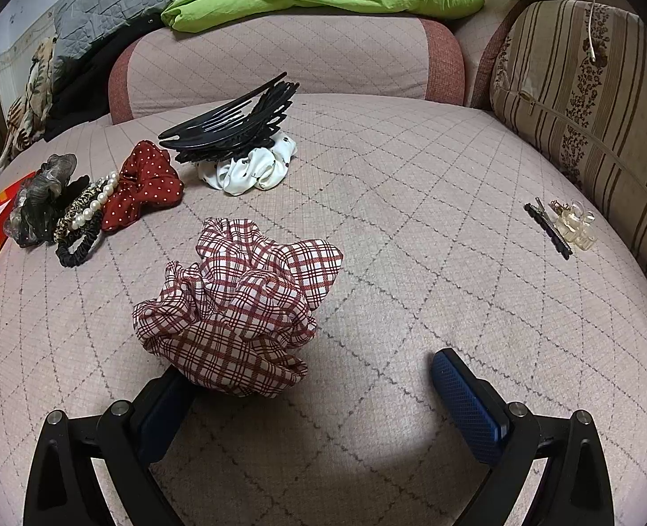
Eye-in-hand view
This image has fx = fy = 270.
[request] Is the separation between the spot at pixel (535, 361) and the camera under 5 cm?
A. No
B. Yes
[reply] A
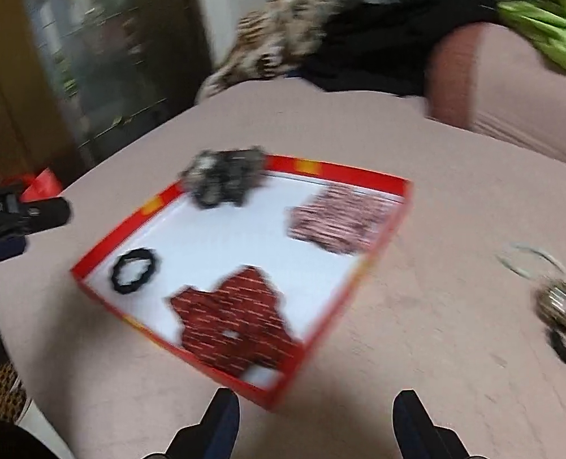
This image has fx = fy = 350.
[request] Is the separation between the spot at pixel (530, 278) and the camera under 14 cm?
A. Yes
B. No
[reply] B
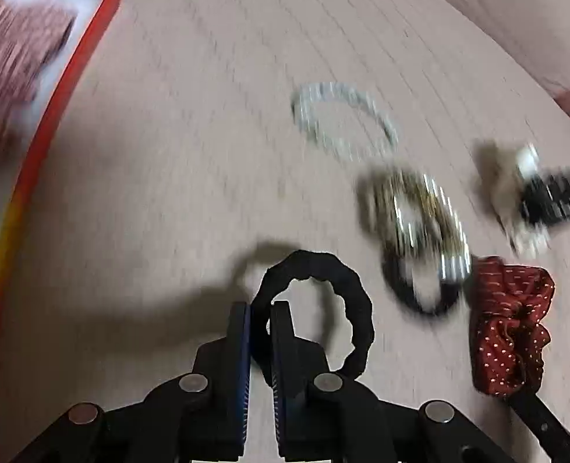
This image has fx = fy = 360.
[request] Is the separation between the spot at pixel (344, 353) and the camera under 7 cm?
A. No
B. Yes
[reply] A
